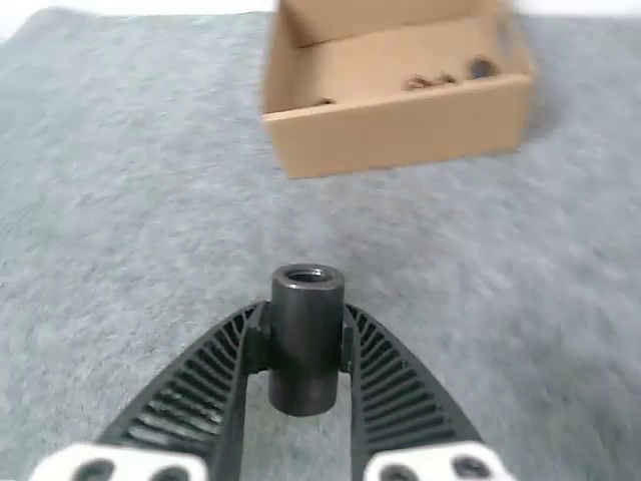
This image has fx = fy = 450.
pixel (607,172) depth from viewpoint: 32.3 centimetres.
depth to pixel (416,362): 10.4 centimetres.
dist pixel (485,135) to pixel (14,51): 64.2 centimetres.
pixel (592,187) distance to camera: 31.9 centimetres.
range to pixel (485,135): 33.6 centimetres.
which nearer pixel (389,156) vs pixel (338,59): Pixel (389,156).
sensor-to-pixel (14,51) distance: 61.6 centimetres.
